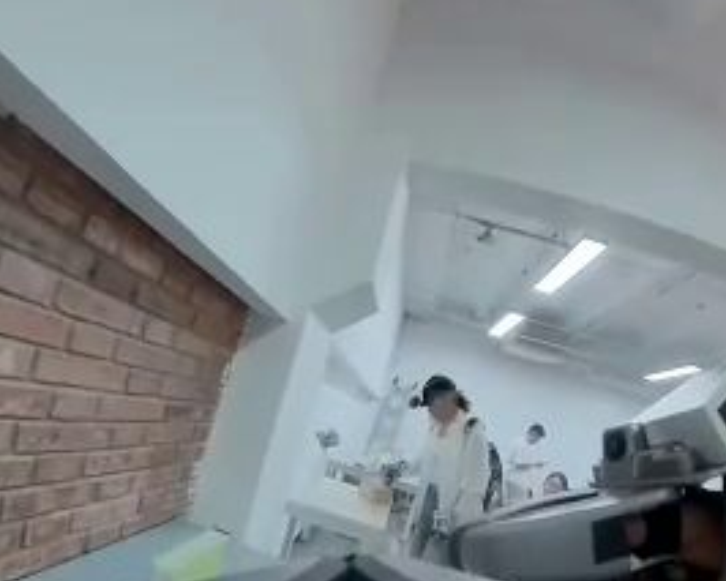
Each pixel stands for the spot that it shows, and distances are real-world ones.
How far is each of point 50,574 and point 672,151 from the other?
237.8cm

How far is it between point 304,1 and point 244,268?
0.63 meters

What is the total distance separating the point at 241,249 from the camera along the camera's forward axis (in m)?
0.87

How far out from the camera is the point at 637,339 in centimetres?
503.1

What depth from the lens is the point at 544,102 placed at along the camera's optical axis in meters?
1.61

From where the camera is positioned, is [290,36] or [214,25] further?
[290,36]

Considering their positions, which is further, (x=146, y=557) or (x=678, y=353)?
(x=678, y=353)

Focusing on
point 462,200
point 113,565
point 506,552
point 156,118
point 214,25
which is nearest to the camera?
point 506,552

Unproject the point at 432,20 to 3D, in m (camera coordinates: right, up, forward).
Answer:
(0.321, 1.256, 1.797)

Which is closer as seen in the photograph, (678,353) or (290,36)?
(290,36)

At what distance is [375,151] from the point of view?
4.844ft

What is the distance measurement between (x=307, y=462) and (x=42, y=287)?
5.175 feet

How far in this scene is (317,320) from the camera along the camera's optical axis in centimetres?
142.5

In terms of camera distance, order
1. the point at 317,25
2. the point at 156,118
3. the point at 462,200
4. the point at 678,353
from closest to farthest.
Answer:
the point at 156,118, the point at 317,25, the point at 462,200, the point at 678,353

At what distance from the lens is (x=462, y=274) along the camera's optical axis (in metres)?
4.86

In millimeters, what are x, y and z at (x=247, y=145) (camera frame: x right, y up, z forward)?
(-225, 290, 800)

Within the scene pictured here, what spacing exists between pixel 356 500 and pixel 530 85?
6.874 ft

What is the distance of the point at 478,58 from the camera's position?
1700mm

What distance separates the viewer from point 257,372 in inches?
49.08

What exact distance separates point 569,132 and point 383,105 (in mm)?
740

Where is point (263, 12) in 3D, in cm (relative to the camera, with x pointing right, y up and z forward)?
(-18.0, 53.2, 72.2)

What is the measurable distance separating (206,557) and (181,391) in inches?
24.58

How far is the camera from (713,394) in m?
0.16
